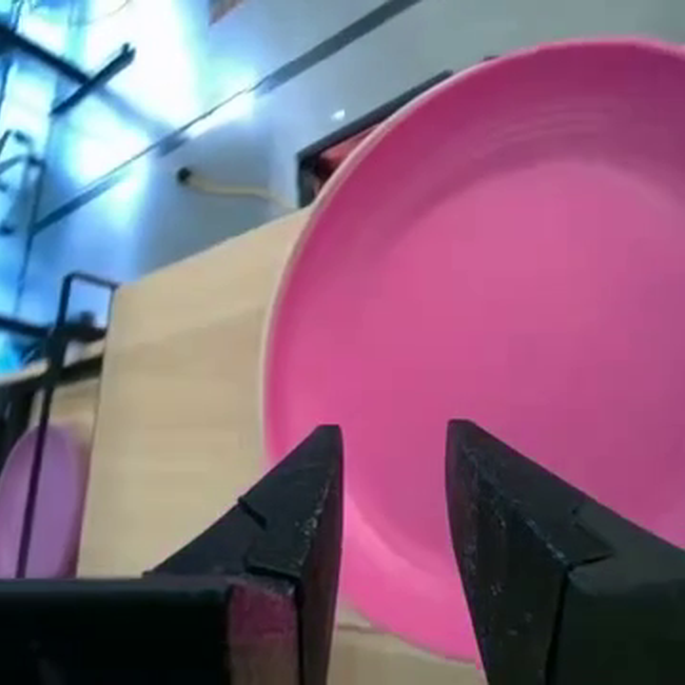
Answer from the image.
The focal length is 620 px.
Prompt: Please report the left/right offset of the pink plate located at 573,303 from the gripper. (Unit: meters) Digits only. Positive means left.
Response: -0.07

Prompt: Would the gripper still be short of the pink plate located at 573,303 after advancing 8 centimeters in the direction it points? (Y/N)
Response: Y

